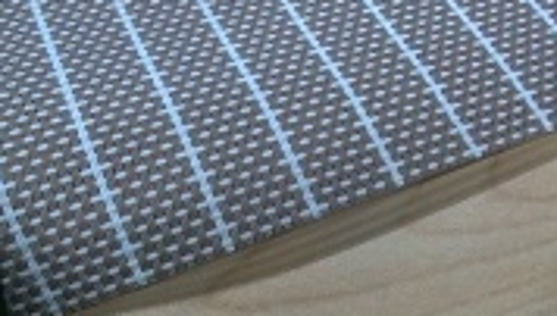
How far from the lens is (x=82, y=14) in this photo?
4.65 inches

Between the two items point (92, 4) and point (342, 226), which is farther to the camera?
point (92, 4)

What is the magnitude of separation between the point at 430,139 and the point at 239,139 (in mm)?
30

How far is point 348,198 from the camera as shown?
0.101 m

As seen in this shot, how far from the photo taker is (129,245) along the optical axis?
3.84 inches

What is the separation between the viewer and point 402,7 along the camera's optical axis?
0.119 meters

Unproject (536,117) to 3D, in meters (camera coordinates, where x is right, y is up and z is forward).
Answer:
(0.041, 0.006, 0.108)

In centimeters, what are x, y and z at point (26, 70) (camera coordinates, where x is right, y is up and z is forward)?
(-4.1, 1.4, 11.3)

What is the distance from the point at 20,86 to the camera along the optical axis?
0.364 ft

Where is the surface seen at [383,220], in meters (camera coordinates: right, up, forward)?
(0.015, -0.009, 0.099)

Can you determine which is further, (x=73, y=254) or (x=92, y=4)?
(x=92, y=4)

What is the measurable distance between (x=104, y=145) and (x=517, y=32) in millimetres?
70

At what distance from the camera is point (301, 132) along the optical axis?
0.348 ft

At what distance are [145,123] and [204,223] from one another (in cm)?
2.0

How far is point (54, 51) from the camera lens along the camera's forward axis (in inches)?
4.49

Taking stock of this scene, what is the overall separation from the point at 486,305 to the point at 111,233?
55mm

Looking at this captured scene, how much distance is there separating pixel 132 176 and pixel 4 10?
0.040 m

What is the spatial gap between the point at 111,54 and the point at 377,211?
50mm

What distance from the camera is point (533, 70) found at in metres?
0.112

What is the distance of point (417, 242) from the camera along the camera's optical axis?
3.84 inches

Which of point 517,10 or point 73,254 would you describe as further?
point 517,10
